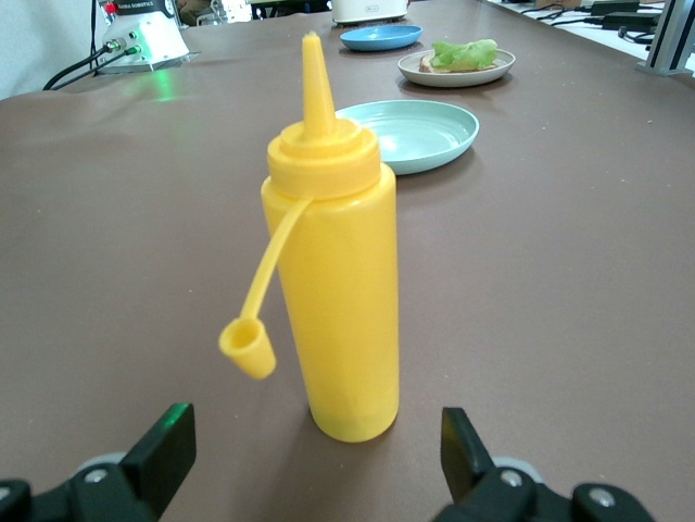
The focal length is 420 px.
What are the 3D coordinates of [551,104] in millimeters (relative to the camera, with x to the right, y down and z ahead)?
(280, -220, 581)

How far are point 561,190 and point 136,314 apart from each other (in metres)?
0.379

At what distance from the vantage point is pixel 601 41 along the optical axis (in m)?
0.875

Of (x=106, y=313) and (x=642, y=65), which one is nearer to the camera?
(x=106, y=313)

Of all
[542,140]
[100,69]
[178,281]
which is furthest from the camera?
[100,69]

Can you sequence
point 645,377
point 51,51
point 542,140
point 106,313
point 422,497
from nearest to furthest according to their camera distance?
1. point 422,497
2. point 645,377
3. point 106,313
4. point 542,140
5. point 51,51

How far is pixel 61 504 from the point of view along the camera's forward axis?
9.8 cm

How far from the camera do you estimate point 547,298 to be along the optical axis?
28.0 centimetres

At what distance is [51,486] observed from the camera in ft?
0.675

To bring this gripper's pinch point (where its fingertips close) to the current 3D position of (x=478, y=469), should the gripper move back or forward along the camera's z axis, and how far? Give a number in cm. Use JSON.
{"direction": "back", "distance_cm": 5.1}

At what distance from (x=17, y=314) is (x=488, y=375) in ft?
1.111

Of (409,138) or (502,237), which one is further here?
(409,138)

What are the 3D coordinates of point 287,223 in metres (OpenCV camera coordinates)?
(-0.018, -0.011, 0.123)

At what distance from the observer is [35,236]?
1.341 ft

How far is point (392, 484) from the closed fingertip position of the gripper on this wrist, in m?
0.060

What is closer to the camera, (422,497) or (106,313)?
(422,497)

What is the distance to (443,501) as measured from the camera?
18.5 centimetres

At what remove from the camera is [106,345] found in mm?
281

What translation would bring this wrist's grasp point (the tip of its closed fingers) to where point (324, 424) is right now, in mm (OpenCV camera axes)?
(-2, 21, 45)

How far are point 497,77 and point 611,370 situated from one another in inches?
22.85

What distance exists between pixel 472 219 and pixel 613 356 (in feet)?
0.531

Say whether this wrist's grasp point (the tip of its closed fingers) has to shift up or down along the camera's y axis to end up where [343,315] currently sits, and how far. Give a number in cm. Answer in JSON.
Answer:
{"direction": "up", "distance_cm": 4.0}

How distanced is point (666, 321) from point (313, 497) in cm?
23.2

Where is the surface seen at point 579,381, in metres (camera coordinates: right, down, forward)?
(0.125, 0.064, 0.227)

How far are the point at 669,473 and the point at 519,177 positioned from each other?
294 mm

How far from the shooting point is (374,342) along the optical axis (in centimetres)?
16.7

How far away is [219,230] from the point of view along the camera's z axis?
0.388 m
